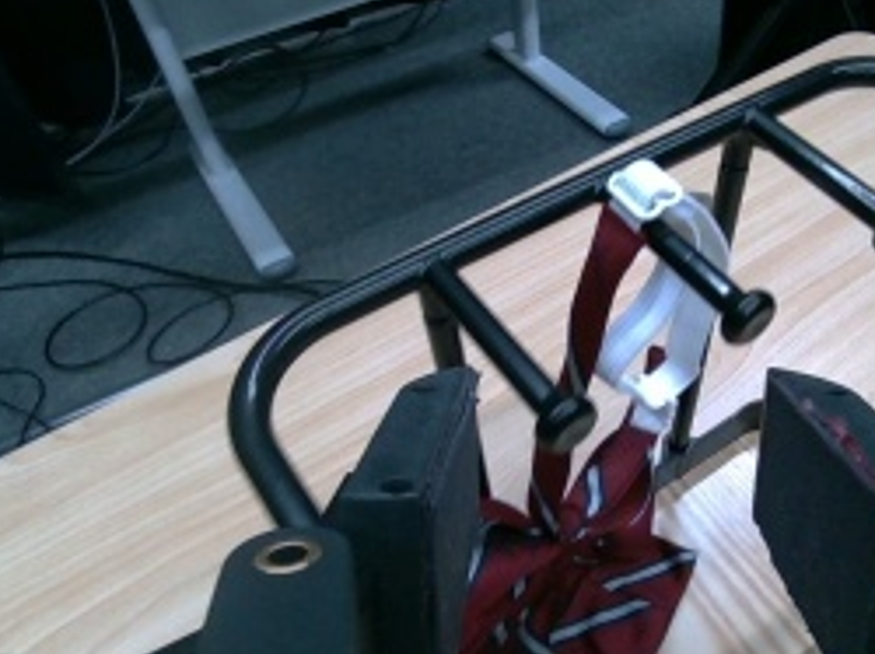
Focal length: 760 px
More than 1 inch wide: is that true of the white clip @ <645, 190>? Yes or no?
no
